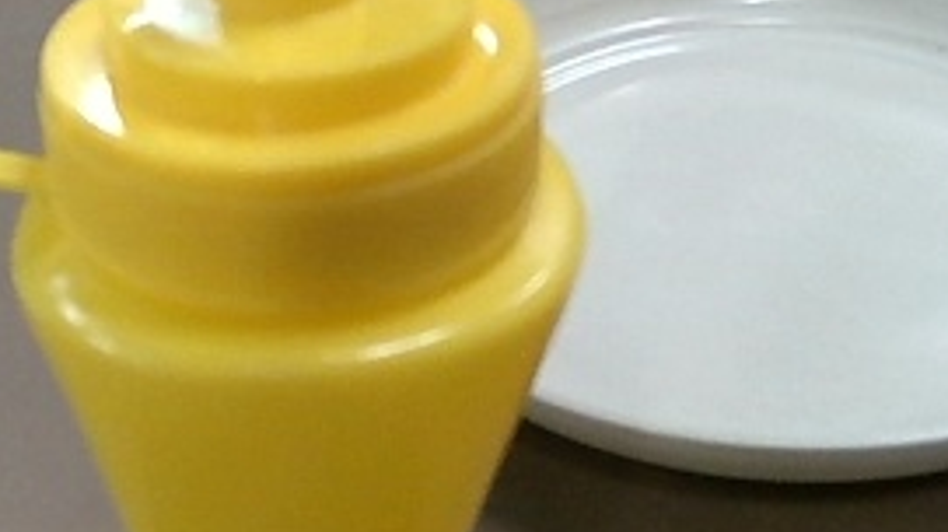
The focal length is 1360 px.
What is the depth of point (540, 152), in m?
0.094
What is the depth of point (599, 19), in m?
0.374
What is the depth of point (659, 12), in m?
0.377
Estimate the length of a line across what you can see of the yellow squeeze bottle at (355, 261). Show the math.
True size ~ 3.7 cm
Endpoints: (58, 370), (571, 183)
Apparent size = sqrt((571 - 58)**2 + (370 - 183)**2) = 546 px
